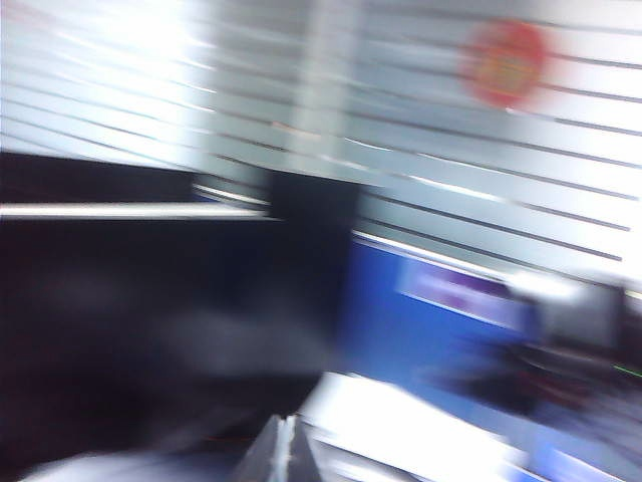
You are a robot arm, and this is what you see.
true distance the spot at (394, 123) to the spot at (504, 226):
0.330 m
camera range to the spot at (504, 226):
0.947 m
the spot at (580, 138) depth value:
0.887 m
